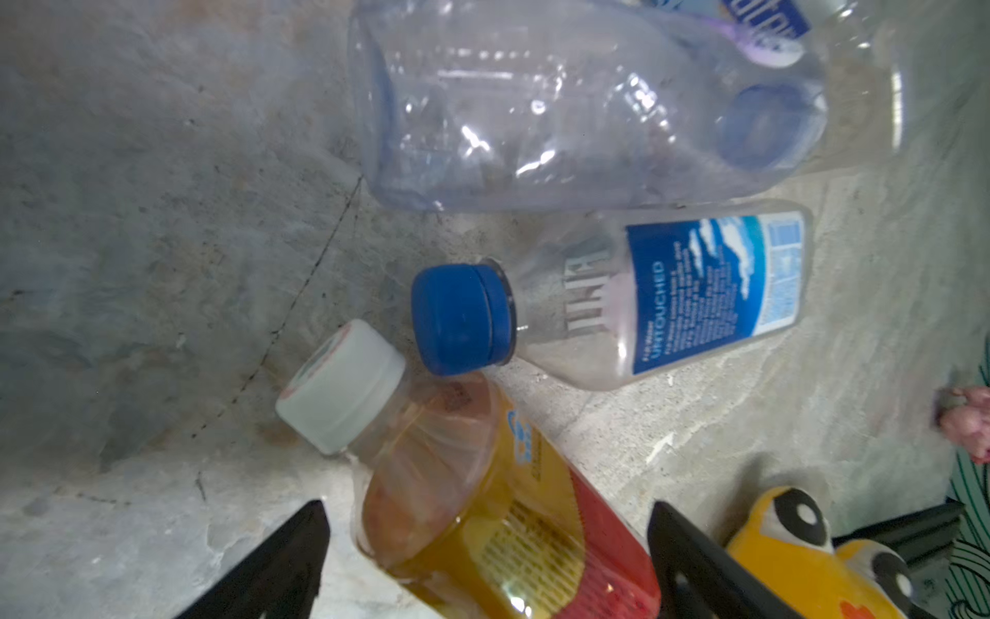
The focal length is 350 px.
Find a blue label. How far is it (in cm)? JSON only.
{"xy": [716, 272], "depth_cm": 10.8}
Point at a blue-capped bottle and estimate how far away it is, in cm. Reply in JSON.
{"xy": [637, 289], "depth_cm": 9.5}
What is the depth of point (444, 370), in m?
0.10
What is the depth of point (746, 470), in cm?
22.8
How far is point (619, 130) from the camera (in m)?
0.10
